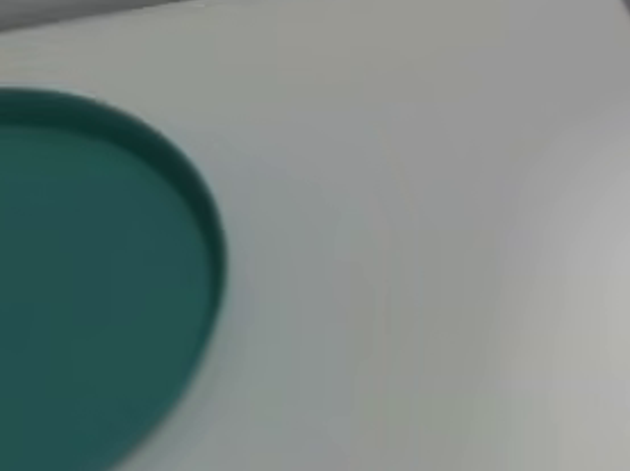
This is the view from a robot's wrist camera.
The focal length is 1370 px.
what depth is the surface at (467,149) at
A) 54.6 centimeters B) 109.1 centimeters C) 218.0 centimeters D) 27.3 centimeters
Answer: A
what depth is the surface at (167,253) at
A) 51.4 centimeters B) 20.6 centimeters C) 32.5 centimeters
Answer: A
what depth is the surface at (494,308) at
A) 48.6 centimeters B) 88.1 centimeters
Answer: A
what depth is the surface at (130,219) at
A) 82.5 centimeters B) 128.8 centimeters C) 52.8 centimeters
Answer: C
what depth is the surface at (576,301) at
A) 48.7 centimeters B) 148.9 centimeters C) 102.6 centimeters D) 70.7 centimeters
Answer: A
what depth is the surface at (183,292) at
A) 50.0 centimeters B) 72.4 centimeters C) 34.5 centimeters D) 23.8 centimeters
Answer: A
